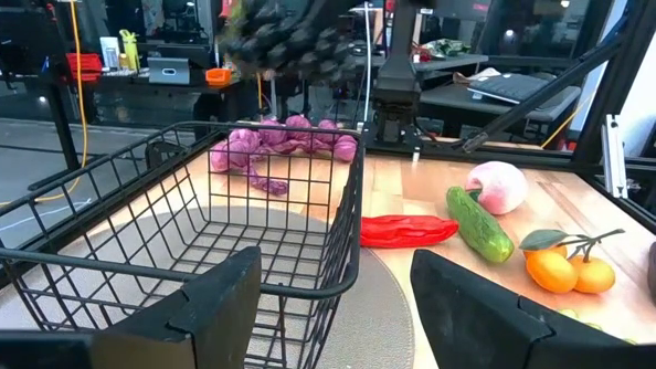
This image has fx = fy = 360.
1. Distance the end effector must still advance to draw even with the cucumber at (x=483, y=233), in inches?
Still 11.5 in.
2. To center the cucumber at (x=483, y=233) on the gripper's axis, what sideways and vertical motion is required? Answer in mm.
Shift 201 mm right and 127 mm down.
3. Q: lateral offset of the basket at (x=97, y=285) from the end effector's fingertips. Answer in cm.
Should be 22.3 cm left.
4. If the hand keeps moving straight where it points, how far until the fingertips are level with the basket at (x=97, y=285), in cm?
21.4 cm in the pointing direction.
